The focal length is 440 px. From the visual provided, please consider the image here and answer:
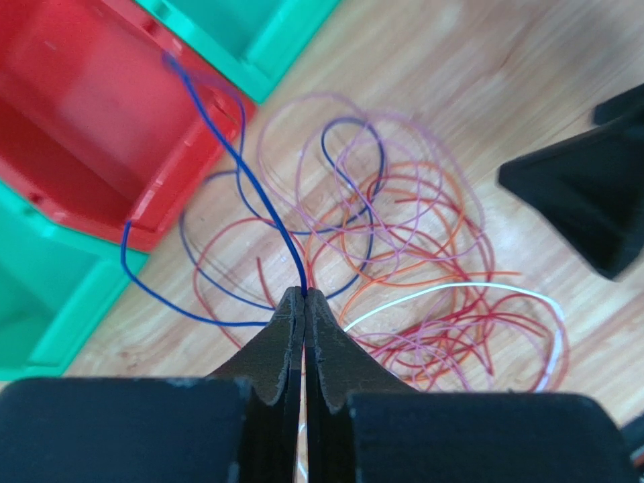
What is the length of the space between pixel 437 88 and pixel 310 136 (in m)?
0.090

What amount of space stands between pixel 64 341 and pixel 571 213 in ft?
1.029

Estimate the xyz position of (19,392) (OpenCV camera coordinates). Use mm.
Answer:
(-23, 11, 32)

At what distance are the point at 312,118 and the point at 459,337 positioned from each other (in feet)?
0.606

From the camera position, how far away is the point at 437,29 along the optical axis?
0.937 ft

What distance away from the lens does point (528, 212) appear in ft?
0.976

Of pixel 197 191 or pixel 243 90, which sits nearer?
pixel 243 90

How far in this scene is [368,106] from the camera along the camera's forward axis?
0.294m

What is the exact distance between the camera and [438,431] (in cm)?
3.1

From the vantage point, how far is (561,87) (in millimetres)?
286

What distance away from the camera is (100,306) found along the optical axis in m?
0.287

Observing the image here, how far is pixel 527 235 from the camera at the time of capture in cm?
30.0

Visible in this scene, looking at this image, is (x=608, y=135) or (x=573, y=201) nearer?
(x=608, y=135)

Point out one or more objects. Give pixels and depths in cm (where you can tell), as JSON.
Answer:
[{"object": "blue cable", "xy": [256, 184]}, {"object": "red bin", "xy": [23, 111], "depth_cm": 30.4}]

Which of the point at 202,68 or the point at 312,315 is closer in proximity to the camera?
the point at 312,315

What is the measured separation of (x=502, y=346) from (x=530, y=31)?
0.211 meters

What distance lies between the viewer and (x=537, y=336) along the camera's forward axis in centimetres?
30.8

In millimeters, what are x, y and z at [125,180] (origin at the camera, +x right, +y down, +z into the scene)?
(-141, -43, 306)
